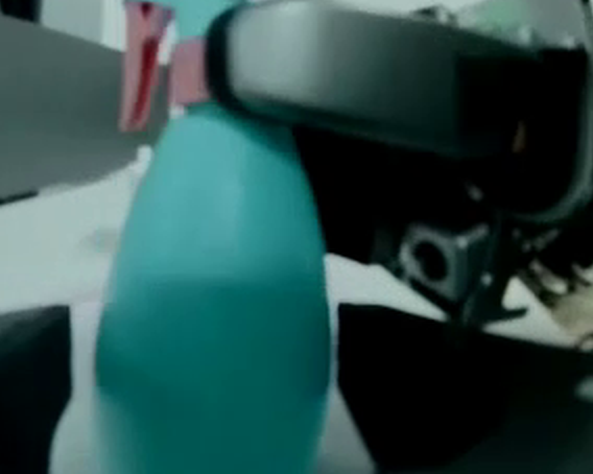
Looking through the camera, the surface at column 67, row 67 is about 32.3 cm away.
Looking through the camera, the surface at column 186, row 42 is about 7.4 cm away.
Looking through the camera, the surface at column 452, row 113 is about 8.3 cm away.
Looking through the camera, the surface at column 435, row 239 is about 14.2 cm away.
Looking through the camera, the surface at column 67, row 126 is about 35.9 cm away.
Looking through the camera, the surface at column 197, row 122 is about 8.0 cm away.
